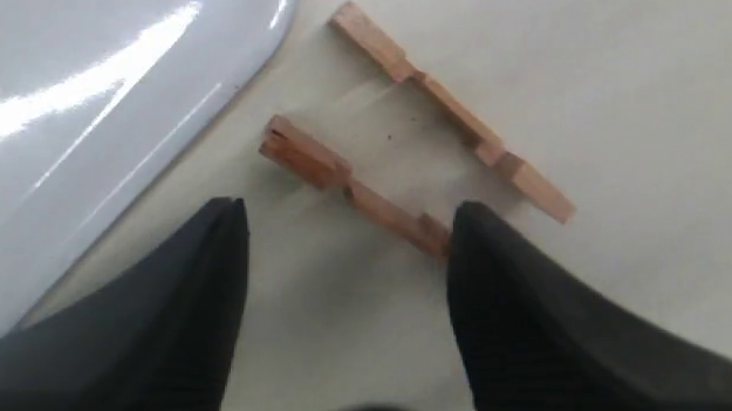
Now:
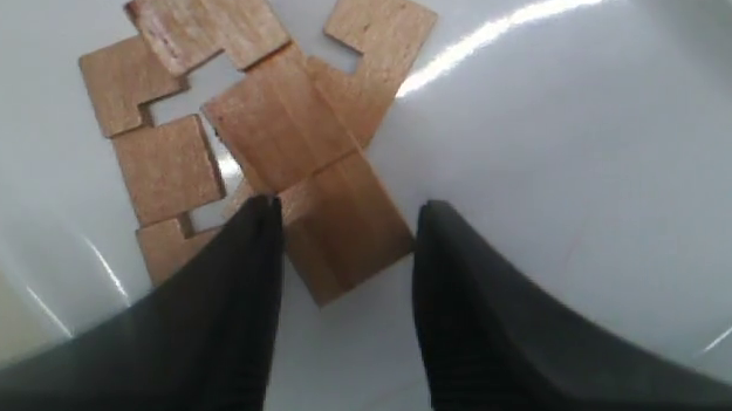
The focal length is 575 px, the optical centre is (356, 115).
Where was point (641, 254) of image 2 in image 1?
[48, 18]
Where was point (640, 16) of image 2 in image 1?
out of view
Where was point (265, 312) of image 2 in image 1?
on the gripper
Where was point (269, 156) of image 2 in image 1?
moved
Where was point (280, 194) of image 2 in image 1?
moved
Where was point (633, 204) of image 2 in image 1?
out of view
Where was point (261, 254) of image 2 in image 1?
on the gripper
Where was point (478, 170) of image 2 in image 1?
out of view
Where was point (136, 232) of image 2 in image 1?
out of view
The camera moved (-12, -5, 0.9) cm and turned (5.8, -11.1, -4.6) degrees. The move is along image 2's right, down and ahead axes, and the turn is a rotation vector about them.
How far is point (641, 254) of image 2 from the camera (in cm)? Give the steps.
Same point in image 1: (48, 18)
Lens distortion: small
Corrected for the turn = (48, 18) rotated by (-5.8, 11.1, 4.6) degrees = (188, 64)
Parallax in x = 188 - 641 = -453 px
Pixels from centre = 188 - 356 = -168 px
Depth = (focal length · move right - pixels from centre · move ahead) / parallax = (575 · (-12) - (-168) · 0.9) / (-453) = (-6900 - (-151.2)) / (-453) = -6748.8 / (-453) = 14.9 cm
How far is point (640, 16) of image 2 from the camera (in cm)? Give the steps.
Same point in image 1: out of view, so can't triangulate
Depth by eye ≈ 15.2 cm
